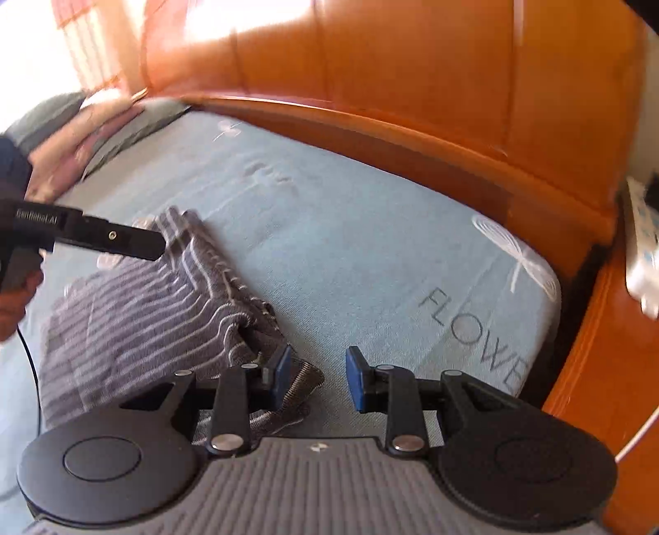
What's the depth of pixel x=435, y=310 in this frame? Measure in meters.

The depth is 0.229 m.

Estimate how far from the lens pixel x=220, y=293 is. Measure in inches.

Approximately 8.5 in.

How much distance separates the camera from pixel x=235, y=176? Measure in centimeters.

I'd estimate 44.5 cm.

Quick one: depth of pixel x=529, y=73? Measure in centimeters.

It's about 17.2 cm away.

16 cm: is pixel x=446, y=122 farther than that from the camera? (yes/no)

Yes.

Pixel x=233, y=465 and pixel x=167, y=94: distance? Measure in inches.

51.5 in

